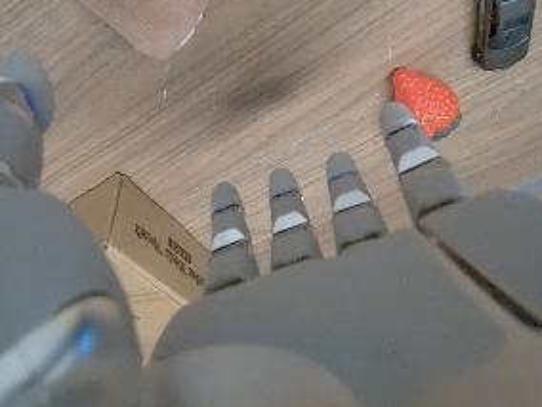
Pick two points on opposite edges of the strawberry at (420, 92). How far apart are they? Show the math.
Physical size: about 5.0 cm
Opposite edges: (398, 70), (454, 126)
Size in pixels = sqrt((454 - 398)^2 + (126 - 70)^2) = 79 px
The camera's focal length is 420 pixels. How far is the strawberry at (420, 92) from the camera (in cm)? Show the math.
Depth = focal length * physical size / size in pixels = 420 * 5.0 / 79 = 26.6 cm
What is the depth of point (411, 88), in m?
0.28
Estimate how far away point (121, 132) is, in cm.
31.9
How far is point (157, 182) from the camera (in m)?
0.35
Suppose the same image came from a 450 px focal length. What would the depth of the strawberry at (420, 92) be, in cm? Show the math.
Depth = focal length * physical size / size in pixels = 450 * 5.0 / 79 = 28.5 cm
